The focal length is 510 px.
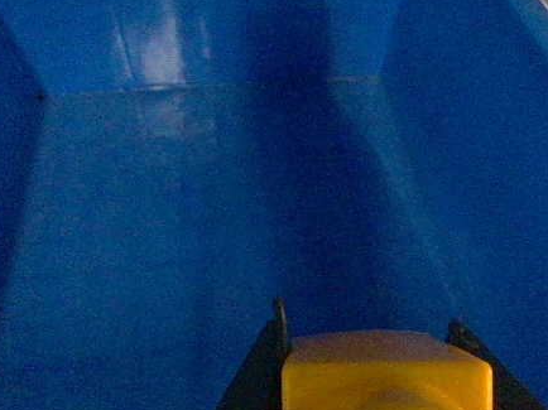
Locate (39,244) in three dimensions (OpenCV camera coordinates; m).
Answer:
(-0.165, 0.028, 0.375)

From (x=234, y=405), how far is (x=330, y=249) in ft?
0.982

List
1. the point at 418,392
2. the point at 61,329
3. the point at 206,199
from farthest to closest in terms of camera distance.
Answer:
the point at 206,199, the point at 61,329, the point at 418,392

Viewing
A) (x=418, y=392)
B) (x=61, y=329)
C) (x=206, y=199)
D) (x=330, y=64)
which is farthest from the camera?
(x=330, y=64)

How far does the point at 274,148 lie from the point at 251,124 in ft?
0.111

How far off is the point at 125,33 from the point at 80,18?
3.4 cm

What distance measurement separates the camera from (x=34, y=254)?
0.370 m

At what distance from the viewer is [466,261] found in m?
0.331

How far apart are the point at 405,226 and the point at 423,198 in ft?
0.099

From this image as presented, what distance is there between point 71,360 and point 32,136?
0.199 m

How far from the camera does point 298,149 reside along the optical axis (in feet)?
1.409

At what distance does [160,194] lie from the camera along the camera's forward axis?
0.402 meters

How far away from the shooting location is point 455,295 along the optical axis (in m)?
0.341

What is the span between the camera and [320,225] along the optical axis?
383 millimetres

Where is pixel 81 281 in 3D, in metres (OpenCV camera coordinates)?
(-0.130, 0.053, 0.356)

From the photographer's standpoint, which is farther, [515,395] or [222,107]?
[222,107]

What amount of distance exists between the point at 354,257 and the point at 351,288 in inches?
0.98

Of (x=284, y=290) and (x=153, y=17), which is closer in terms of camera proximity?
(x=284, y=290)

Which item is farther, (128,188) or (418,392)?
(128,188)

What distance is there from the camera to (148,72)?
458 mm

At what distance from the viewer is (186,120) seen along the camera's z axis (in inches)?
17.72

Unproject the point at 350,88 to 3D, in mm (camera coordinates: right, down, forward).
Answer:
(71, -108, 473)

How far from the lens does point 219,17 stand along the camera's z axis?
0.426m
